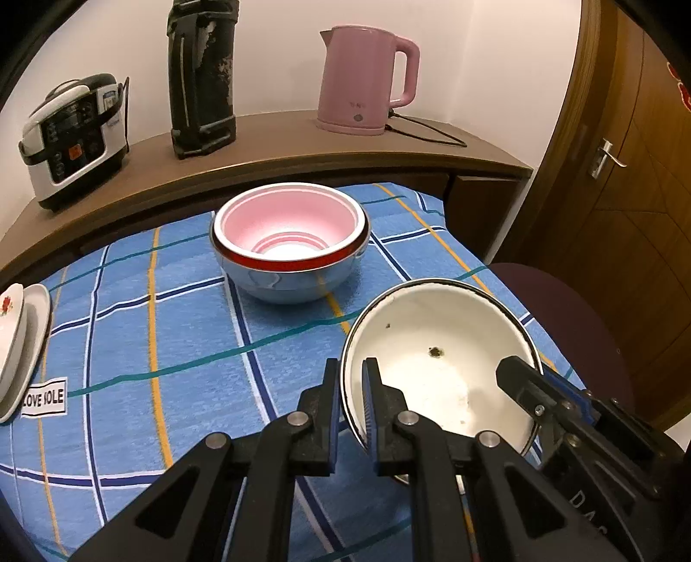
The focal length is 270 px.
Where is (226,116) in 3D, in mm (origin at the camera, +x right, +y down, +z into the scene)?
(-195, -290, 320)

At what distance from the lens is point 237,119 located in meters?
0.508

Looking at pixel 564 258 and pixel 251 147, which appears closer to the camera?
pixel 251 147

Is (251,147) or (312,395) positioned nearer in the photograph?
(312,395)

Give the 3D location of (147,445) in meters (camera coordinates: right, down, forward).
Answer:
(-0.139, 0.102, 0.123)

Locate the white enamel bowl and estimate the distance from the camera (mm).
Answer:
(436, 368), 157 mm

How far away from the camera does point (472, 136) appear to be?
2.297 ft

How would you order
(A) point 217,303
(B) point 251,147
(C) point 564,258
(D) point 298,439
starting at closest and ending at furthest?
(D) point 298,439, (A) point 217,303, (B) point 251,147, (C) point 564,258

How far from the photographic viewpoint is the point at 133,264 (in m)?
0.222

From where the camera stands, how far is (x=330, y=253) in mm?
167

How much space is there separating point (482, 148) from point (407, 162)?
1.219 ft

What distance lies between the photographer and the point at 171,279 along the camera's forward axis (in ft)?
0.715

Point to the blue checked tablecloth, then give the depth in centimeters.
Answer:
(182, 337), 18.4 centimeters

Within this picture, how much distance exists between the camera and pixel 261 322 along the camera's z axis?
0.671 ft

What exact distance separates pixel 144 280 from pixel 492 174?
0.708m

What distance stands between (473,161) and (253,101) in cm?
56.2

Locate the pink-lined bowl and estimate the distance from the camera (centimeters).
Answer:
(290, 242), 24.9 centimeters

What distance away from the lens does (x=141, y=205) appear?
256mm

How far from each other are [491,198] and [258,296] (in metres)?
0.652

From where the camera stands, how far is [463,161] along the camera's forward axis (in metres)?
0.461
